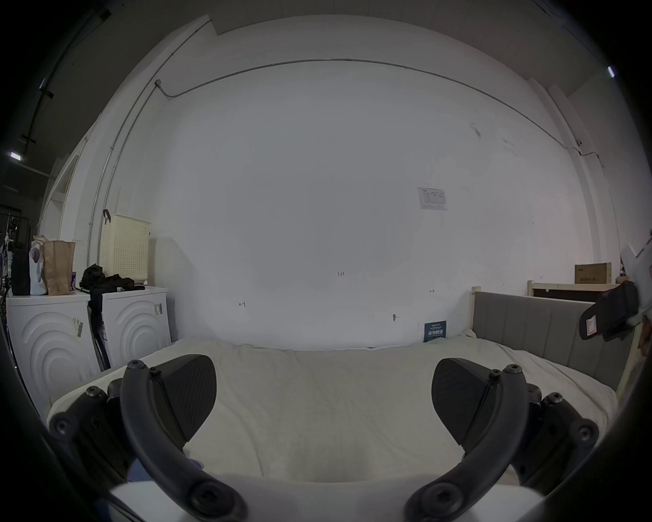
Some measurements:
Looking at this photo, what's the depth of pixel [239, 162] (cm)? 121.7 centimetres.
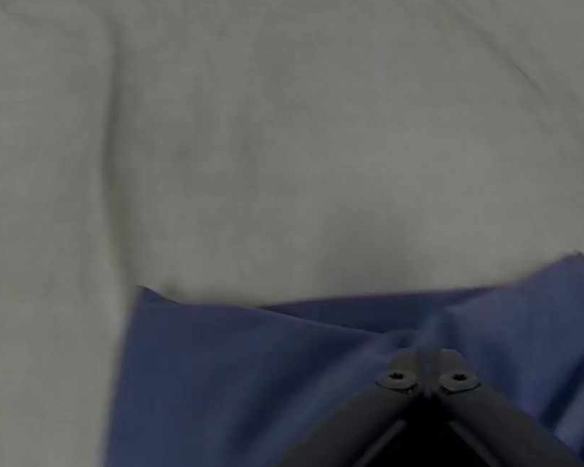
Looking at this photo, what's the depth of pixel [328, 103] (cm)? 26.7 centimetres.
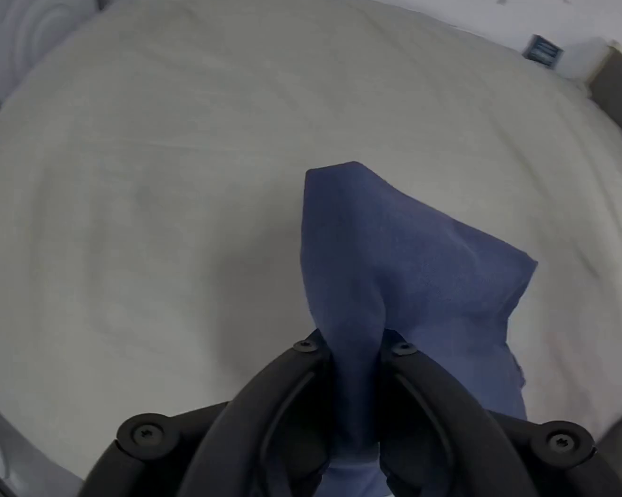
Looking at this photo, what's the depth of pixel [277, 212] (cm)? 24.2 centimetres.
